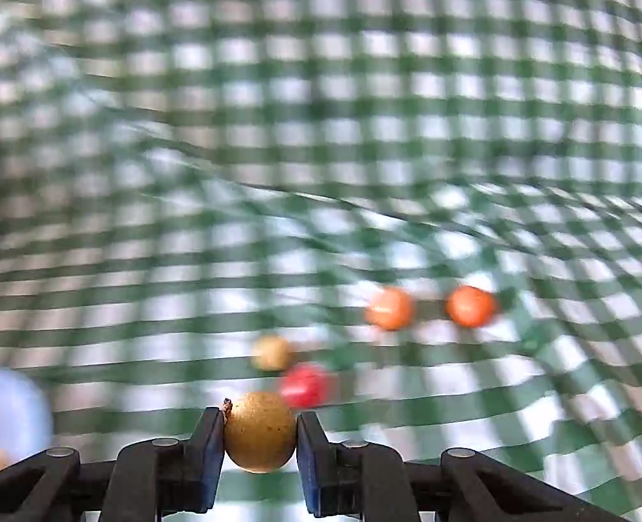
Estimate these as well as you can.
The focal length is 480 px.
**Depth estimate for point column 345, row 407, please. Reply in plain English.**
Point column 345, row 407 lies at roughly 13.0 inches from the camera.

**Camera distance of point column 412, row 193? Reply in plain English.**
The distance from the camera to point column 412, row 193 is 24.0 inches.

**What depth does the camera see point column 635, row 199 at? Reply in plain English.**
Point column 635, row 199 sits 25.2 inches from the camera.

